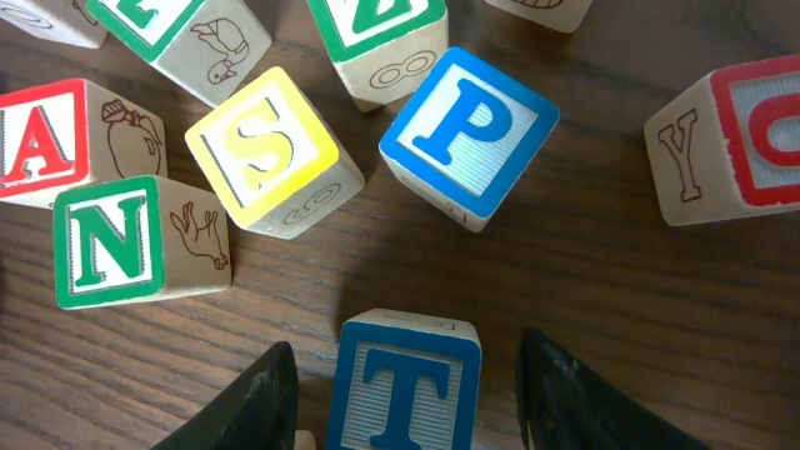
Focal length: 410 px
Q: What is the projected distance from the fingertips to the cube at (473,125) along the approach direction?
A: 1.8 cm
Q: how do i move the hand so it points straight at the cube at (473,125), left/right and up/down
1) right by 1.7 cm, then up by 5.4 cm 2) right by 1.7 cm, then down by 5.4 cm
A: 1) right by 1.7 cm, then up by 5.4 cm
